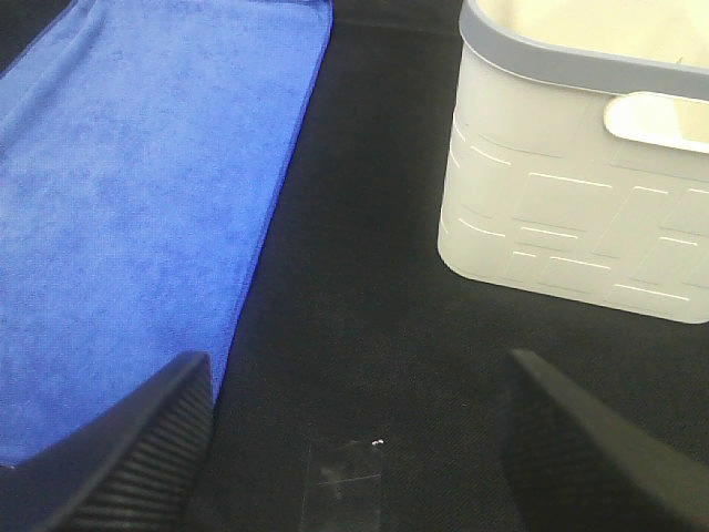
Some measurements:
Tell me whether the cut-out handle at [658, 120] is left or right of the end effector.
right
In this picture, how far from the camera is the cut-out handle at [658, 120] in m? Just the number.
0.274
